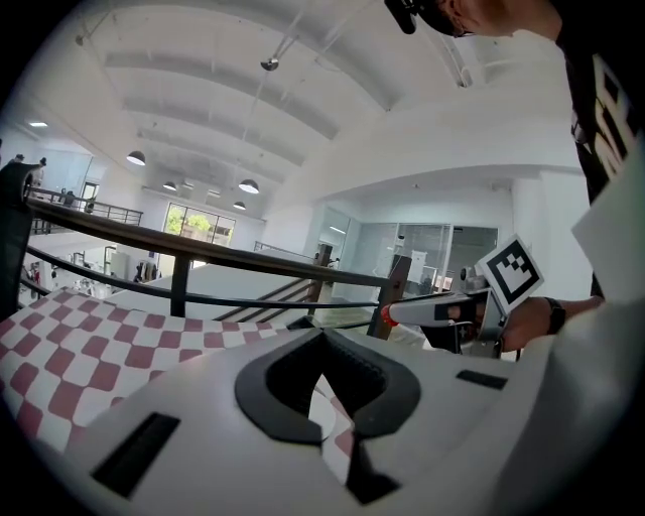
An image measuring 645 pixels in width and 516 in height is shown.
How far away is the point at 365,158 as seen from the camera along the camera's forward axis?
2.060 meters

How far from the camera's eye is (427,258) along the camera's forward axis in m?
2.876

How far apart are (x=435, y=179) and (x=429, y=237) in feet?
6.282

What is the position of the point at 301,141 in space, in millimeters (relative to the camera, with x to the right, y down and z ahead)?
(-502, -2875, 3246)

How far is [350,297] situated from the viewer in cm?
415.7

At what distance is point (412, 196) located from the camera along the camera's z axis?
303.0 centimetres

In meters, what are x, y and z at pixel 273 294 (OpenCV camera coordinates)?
(-0.708, 0.558, 2.134)

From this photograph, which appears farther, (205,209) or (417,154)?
(205,209)

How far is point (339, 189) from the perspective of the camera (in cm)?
244.5

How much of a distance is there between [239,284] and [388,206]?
3.788 metres

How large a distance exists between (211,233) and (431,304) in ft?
22.445

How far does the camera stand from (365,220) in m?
4.227

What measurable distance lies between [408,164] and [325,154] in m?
2.256

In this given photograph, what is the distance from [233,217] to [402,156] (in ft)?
19.767

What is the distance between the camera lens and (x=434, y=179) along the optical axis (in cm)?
138.0

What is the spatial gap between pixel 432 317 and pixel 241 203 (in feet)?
21.637

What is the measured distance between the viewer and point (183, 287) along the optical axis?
1.553 feet

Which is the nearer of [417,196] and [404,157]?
[404,157]

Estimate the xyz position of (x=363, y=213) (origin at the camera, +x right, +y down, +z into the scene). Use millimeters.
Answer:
(1211, -1284, 4291)

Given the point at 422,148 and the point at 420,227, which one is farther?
the point at 420,227

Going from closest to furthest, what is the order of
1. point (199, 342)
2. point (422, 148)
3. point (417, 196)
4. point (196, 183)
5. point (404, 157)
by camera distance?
point (199, 342)
point (422, 148)
point (404, 157)
point (417, 196)
point (196, 183)

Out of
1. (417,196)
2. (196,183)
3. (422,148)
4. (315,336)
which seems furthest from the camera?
(196,183)

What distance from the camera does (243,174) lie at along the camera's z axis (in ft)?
15.339
